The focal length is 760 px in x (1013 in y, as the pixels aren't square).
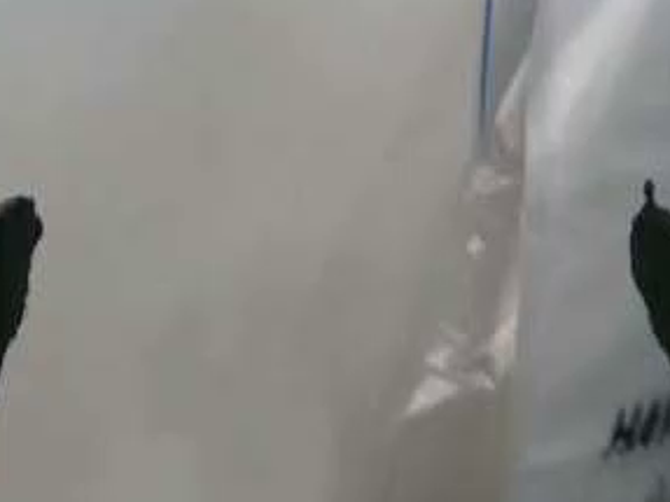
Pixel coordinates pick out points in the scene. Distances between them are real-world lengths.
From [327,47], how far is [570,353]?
0.12 m

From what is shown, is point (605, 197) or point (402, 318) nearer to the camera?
point (605, 197)

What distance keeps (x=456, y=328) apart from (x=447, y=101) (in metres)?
0.07

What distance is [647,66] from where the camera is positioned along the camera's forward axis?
26.5 cm

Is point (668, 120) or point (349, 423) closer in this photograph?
point (668, 120)

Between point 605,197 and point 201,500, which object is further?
point 201,500

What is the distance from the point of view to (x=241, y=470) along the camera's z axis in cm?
34.2

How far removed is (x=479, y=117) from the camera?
0.33 meters

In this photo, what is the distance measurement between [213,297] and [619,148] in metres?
0.16

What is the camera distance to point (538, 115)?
0.26 meters

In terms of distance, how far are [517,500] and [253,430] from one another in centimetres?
12.1

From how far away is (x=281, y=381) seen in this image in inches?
13.21

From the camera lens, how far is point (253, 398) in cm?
33.4

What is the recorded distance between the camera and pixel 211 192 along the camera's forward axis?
300 mm

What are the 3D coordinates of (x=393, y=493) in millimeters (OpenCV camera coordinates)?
(27, 85, 364)

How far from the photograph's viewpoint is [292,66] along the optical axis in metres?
0.30

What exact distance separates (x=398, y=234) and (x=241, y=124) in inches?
3.09

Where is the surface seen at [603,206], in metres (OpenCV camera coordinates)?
(0.089, -0.011, 0.264)

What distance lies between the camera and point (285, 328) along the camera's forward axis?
32.8 cm

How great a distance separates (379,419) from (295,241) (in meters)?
0.08

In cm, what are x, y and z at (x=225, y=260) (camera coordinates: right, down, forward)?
(-4.5, 0.3, 31.0)
